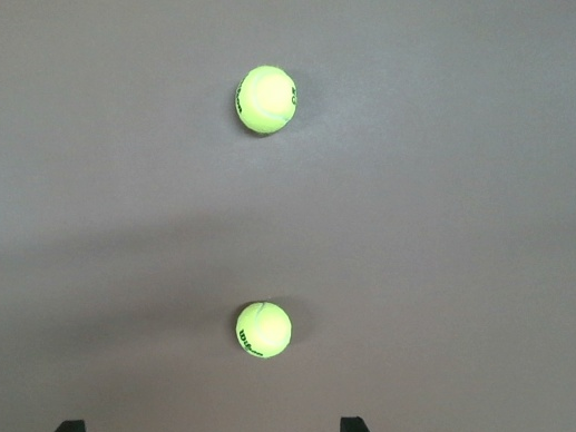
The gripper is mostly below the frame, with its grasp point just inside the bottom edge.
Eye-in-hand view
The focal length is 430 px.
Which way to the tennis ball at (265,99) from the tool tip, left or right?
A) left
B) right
B
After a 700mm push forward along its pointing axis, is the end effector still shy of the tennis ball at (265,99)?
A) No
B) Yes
A
